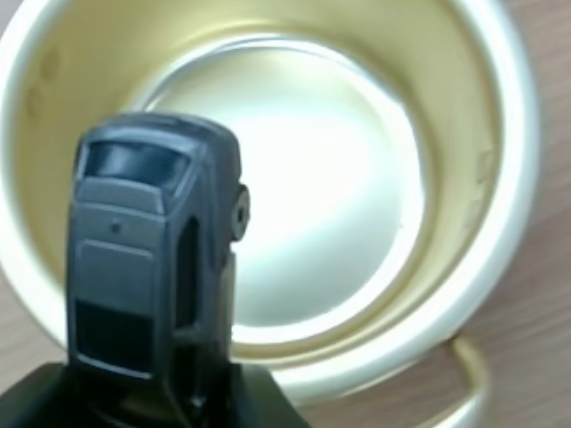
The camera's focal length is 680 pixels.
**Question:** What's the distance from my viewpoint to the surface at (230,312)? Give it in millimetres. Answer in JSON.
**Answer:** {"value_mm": 115}

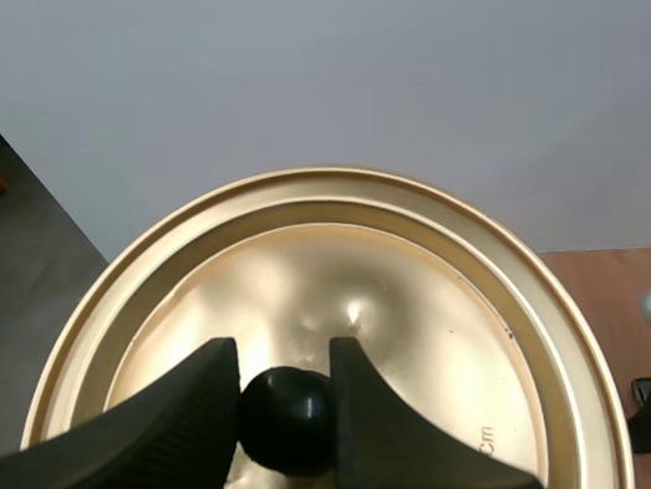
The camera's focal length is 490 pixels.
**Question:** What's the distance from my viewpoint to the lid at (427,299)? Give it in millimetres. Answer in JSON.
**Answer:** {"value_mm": 152}

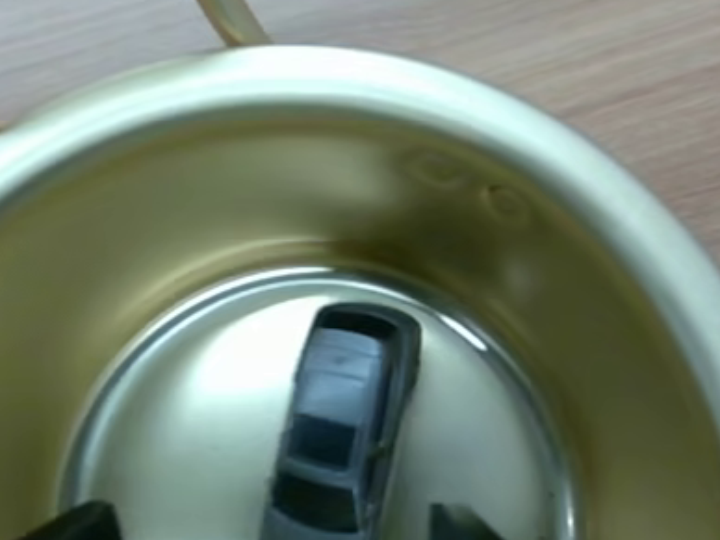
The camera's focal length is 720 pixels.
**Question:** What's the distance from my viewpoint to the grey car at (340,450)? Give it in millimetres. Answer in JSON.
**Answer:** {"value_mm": 137}

